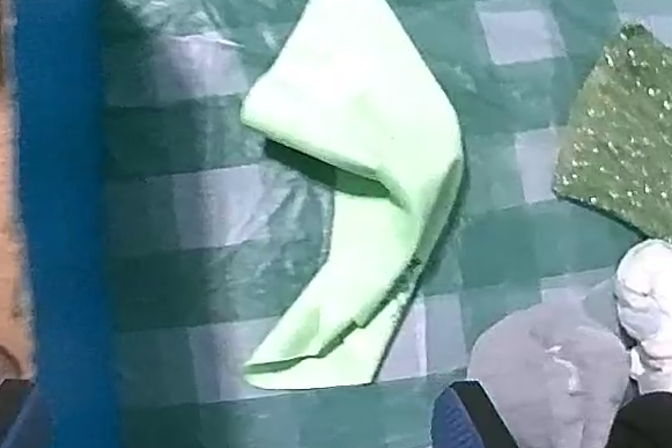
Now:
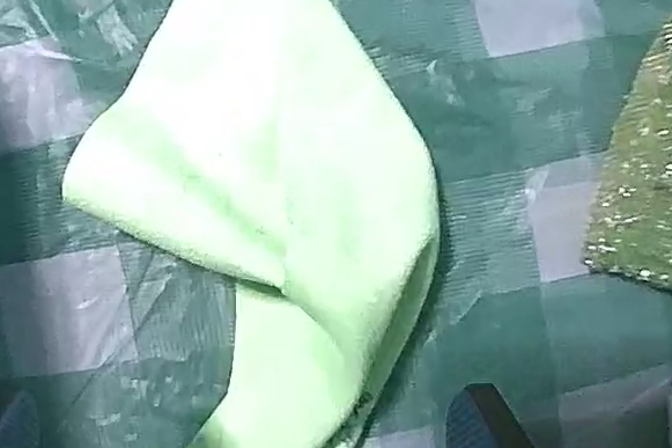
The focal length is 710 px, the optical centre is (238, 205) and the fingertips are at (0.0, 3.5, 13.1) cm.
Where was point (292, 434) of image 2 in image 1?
[370, 284]
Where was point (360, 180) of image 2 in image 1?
[418, 124]
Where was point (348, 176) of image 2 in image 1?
[414, 126]
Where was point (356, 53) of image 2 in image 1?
[416, 56]
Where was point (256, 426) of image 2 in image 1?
[346, 280]
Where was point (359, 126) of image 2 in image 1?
[419, 98]
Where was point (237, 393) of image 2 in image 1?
[334, 260]
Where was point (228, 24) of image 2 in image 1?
[340, 33]
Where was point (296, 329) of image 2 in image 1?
[376, 216]
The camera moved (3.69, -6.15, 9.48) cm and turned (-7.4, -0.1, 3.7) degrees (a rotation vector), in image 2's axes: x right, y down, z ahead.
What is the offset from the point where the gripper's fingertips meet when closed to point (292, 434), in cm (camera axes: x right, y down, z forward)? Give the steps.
In image 1: (370, 284)
Lens distortion: small
Corrected for the turn = (370, 284) rotated by (7.4, 0.1, -3.7) degrees = (372, 183)
Shift in y = 183 - 434 = -251 px
Pixels from centre = 183 - 205 = -22 px
Depth = (focal length · move down - pixels from centre · move ahead) / shift = (710 · (-6.15) - (-22) · 9.48) / (-251) = (-4366.5 - (-208.56)) / (-251) = -4157.94 / (-251) = 16.6 cm
Right of the camera ≈ 1.3 cm
Down from the camera ≈ 5.6 cm
From the fingertips = (right, down, depth) - fingertips = (1.3, 5.6, 16.6) - (0.0, 3.5, 13.1) = (1.3, 2.1, 3.5) cm
Is that point where the fingertips would close? no
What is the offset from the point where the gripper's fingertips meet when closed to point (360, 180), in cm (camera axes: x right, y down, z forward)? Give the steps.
In image 1: (418, 124)
Lens distortion: small
Corrected for the turn = (418, 124) rotated by (7.4, 0.1, -3.7) degrees = (415, 17)
Shift in y = 17 - 180 = -163 px
Pixels from centre = 17 - 205 = -188 px
Depth = (focal length · move down - pixels from centre · move ahead) / shift = (710 · (-6.15) - (-188) · 9.48) / (-163) = (-4366.5 - (-1782.24)) / (-163) = -2584.26 / (-163) = 15.9 cm
Right of the camera = (x - centre x) · depth / focal length = (360 - 238) · 15.9 / 710 = 2.7 cm
Down from the camera = (y - centre y) · depth / focal length = (180 - 205) · 15.9 / 710 = -0.6 cm
From the fingertips = (right, down, depth) - fingertips = (2.7, -0.6, 15.9) - (0.0, 3.5, 13.1) = (2.7, -4.1, 2.8) cm
Is that point where the fingertips would close? no
